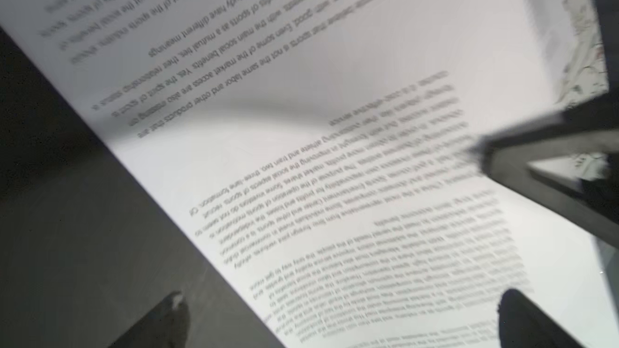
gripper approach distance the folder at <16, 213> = 4.0 centimeters
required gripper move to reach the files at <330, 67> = 0.4 centimeters to the left, then 4.8 centimeters up, then 7.3 centimeters forward
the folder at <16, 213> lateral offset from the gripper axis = 13.1 centimeters to the left
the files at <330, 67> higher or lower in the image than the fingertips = higher
